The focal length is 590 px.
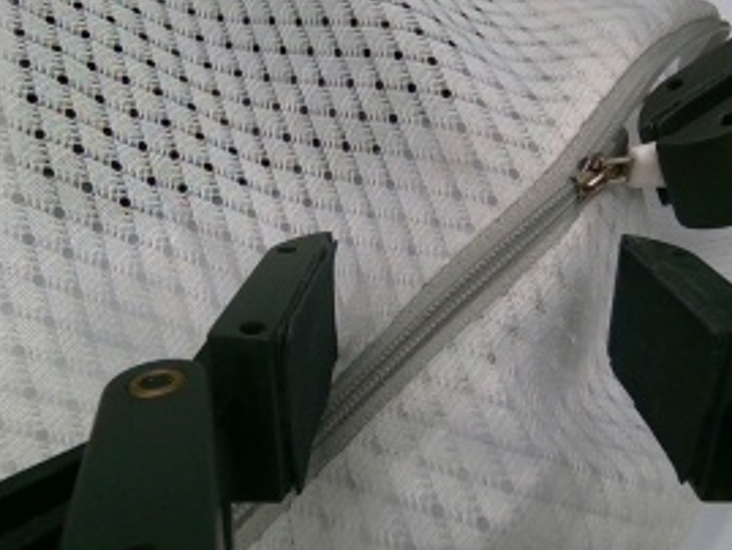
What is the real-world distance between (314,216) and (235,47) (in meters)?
0.070

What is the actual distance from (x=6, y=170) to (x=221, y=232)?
65mm

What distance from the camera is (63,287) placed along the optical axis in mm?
180

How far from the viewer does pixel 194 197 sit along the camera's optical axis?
19.5 cm

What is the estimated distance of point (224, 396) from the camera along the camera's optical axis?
0.274 feet

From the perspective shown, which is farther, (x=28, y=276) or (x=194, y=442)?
(x=28, y=276)

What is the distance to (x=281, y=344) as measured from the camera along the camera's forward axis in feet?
0.267

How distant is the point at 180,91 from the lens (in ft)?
0.684

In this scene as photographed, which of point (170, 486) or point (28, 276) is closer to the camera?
point (170, 486)

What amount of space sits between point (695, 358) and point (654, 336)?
0.034 feet

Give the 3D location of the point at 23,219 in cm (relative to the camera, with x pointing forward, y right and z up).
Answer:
(18.6, -9.9, 1.6)

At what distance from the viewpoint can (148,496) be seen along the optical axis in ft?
0.197

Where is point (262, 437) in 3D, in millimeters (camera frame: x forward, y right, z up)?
(83, -14, -22)

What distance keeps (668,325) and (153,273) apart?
149 mm

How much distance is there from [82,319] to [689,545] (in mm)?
188

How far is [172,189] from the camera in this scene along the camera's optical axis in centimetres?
19.6

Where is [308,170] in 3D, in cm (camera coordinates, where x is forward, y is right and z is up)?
(19.4, -1.8, 3.4)

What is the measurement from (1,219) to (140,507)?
156mm

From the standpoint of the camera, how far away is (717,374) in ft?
0.230

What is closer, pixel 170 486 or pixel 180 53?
pixel 170 486

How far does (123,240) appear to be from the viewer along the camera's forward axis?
0.619 feet
